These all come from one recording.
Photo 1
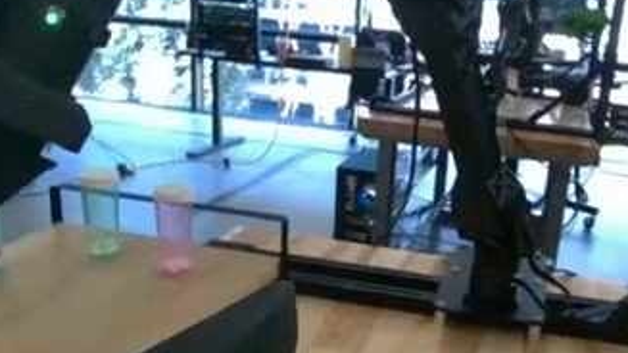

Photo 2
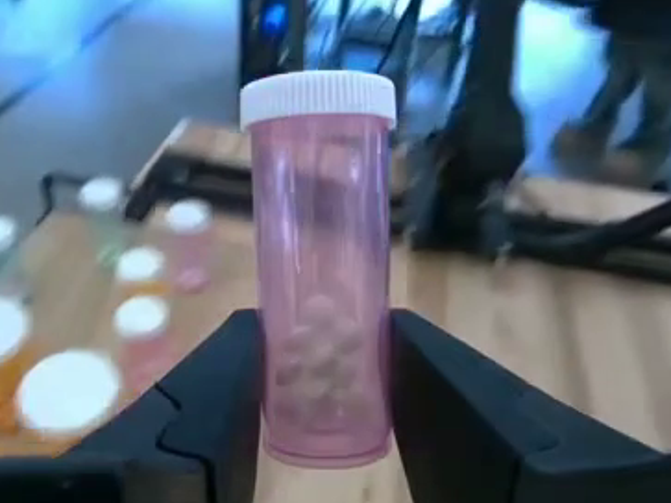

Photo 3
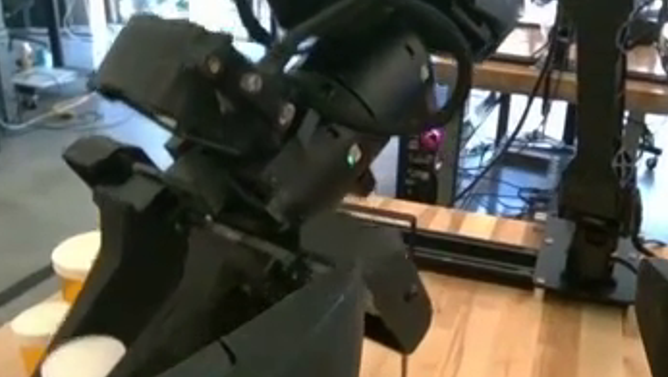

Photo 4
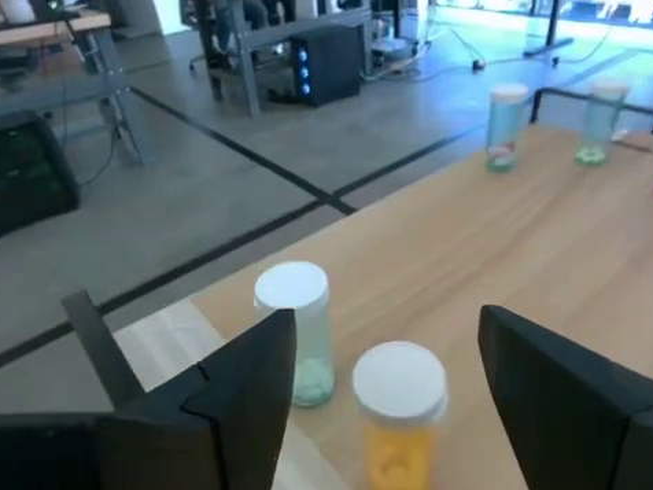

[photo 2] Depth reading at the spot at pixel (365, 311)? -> around 0.3 feet
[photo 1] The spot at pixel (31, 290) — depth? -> around 1.4 feet
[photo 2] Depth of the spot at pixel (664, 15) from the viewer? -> around 0.8 feet
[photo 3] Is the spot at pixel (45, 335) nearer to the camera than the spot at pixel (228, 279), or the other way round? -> the spot at pixel (228, 279)
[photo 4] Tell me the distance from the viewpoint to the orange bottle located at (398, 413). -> around 0.4 feet
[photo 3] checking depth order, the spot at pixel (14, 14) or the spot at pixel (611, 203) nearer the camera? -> the spot at pixel (611, 203)
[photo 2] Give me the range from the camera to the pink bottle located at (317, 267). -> around 0.3 feet
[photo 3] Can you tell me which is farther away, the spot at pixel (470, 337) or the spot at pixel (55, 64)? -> the spot at pixel (55, 64)
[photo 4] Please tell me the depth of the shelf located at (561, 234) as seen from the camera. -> around 0.9 feet
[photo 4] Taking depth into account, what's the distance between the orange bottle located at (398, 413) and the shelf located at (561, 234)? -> around 0.7 feet
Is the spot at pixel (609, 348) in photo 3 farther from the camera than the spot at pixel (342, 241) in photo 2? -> yes
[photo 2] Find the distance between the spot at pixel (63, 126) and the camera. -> around 8.1 feet
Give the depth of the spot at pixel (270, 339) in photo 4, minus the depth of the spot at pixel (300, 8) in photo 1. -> -13.9 feet
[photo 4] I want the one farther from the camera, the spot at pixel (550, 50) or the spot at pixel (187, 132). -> the spot at pixel (550, 50)
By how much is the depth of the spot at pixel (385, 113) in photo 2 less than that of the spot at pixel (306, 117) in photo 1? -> 14.8 feet
